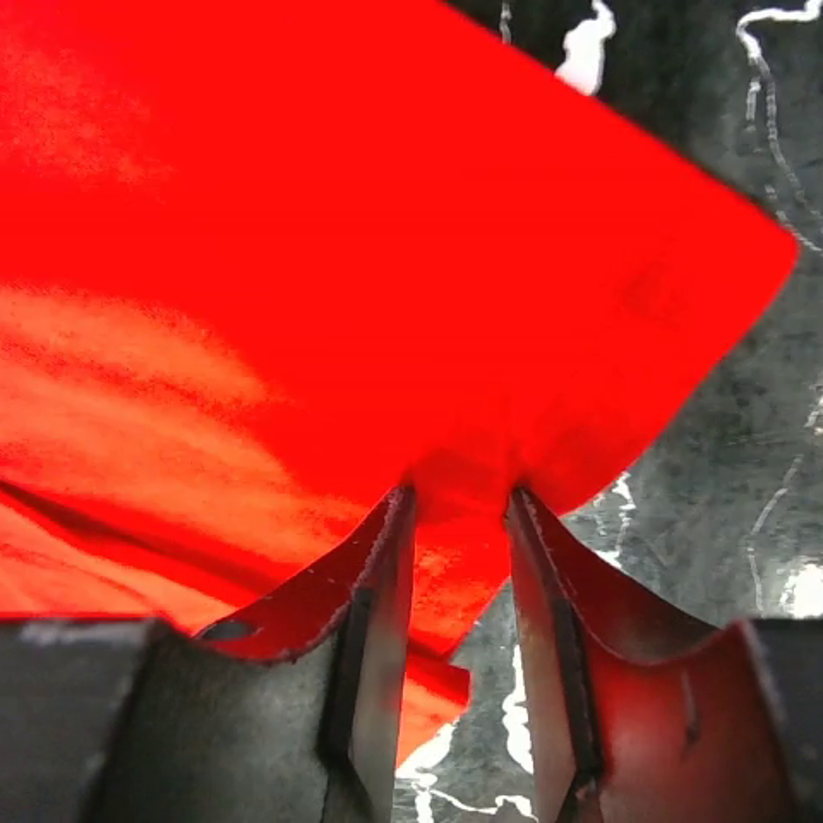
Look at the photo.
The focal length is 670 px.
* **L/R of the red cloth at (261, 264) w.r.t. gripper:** left
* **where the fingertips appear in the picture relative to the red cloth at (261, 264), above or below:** below
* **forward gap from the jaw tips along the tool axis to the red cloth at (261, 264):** 0.02 metres
